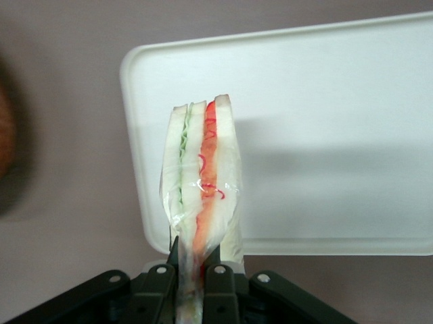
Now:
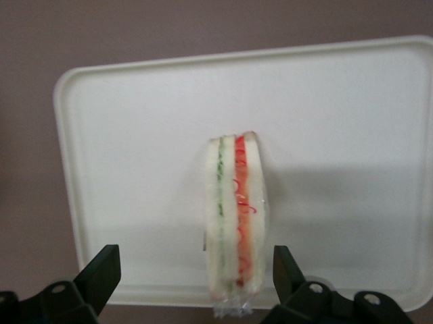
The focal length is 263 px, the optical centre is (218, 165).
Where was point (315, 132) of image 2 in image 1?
[360, 100]
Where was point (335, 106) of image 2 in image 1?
[380, 75]
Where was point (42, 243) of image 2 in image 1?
[111, 204]
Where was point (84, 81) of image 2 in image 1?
[149, 57]
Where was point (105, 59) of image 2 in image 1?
[168, 36]
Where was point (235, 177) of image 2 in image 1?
moved
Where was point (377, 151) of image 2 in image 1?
[417, 116]
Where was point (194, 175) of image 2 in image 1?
[249, 141]
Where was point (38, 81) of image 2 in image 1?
[106, 59]
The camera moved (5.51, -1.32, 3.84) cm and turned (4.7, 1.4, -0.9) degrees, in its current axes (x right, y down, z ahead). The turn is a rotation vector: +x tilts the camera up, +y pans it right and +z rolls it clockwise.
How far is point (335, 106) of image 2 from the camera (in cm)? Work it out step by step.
In image 1: (380, 75)
Lens distortion: small
Corrected for the turn = (380, 75) rotated by (-4.7, -1.4, 0.9) degrees = (369, 102)
Parallax in x = 369 - 335 = 34 px
Pixels from centre = 369 - 218 = 151 px
Depth = (focal length × move right - pixels from centre × move ahead) / parallax = (263 × 5.51 - 151 × 3.84) / 34 = (1449.13 - 579.84) / 34 = 869.29 / 34 = 25.6 cm
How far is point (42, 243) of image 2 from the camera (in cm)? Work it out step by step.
In image 1: (111, 204)
Lens distortion: small
Corrected for the turn = (111, 204) rotated by (-4.7, -1.4, 0.9) degrees = (101, 225)
Parallax in x = 101 - 42 = 59 px
Pixels from centre = 101 - 218 = -117 px
Depth = (focal length × move right - pixels from centre × move ahead) / parallax = (263 × 5.51 - (-117) × 3.84) / 59 = (1449.13 - (-449.28)) / 59 = 1898.41 / 59 = 32.2 cm
